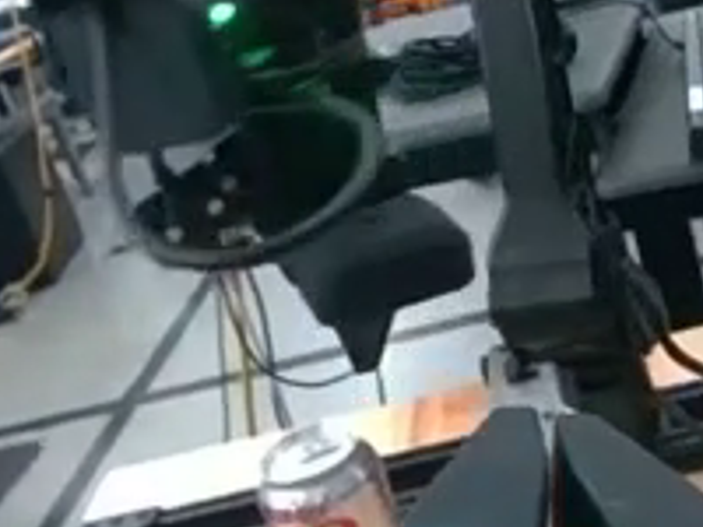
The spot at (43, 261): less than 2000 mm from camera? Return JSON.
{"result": false}
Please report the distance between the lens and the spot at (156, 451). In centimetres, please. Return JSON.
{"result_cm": 288.5}
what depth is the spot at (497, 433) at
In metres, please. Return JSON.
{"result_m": 0.098}
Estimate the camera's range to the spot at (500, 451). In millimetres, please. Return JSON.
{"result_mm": 93}
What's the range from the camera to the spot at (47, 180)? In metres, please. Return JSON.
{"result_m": 4.452}
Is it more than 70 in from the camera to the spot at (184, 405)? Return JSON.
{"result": true}
